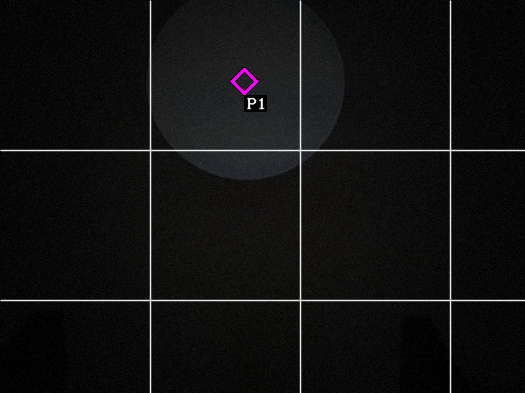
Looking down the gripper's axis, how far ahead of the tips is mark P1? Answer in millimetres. 392 mm
